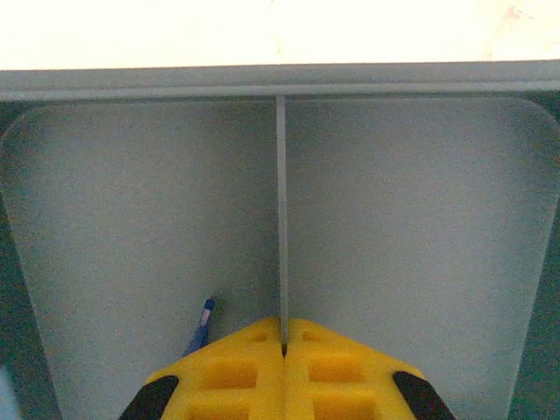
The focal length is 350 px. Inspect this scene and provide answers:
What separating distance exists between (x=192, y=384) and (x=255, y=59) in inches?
9.97

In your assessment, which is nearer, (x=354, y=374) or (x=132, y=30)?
(x=354, y=374)

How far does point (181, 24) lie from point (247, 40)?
2.13 inches

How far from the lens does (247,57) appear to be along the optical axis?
267 millimetres

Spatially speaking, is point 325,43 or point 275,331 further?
point 325,43

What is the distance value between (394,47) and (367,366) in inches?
10.03

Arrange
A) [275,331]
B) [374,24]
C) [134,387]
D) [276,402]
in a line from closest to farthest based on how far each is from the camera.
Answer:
[276,402] < [275,331] < [134,387] < [374,24]

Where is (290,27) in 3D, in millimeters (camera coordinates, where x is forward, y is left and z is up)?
(263, -7, 140)

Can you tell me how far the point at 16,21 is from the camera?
10.94 inches

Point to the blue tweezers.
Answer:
(203, 325)

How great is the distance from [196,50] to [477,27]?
213 mm

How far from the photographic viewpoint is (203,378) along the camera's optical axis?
0.06 meters

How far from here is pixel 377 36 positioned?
0.26m

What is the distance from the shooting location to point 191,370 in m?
0.07

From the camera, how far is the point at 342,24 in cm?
26.0

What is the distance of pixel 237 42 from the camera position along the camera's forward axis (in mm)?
267

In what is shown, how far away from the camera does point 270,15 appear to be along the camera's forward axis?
26.3 cm

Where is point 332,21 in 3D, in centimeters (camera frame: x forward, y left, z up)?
(26.0, -3.9, 14.3)
